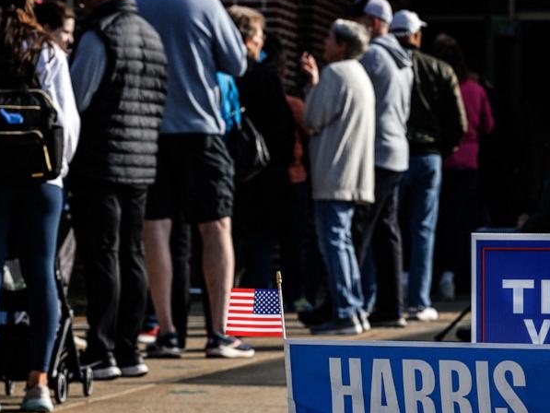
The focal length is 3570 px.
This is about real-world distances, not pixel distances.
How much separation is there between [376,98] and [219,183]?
452 cm

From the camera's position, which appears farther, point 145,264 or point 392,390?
point 145,264

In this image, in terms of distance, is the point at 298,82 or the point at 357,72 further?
the point at 298,82

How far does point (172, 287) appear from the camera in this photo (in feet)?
62.5

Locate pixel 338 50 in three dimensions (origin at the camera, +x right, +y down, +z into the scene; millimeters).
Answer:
(390, -958, 21918)

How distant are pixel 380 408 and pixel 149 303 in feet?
42.0

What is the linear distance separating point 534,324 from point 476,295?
215mm

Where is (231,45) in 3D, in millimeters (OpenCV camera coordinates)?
(-226, -841, 18684)

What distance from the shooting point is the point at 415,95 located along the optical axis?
24.2 meters

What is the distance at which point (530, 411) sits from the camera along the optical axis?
28.1 feet

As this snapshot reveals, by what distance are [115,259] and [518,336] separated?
5689 millimetres

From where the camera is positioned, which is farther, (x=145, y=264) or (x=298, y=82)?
(x=298, y=82)

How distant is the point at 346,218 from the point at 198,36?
146 inches

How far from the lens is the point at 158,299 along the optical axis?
61.8 ft

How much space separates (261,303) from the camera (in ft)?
33.1

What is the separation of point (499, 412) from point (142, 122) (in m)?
8.55

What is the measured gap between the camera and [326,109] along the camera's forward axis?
71.2 ft

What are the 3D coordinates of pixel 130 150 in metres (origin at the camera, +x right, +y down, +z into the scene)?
(-0.68, -0.26, 16.83)

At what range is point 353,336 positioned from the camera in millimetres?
21566

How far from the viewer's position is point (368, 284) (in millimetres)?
24533

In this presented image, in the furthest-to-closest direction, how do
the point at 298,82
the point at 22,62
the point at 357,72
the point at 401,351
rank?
the point at 298,82
the point at 357,72
the point at 22,62
the point at 401,351

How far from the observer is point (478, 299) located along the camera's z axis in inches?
441

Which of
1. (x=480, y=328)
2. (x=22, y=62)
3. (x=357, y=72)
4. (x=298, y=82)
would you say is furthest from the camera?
(x=298, y=82)
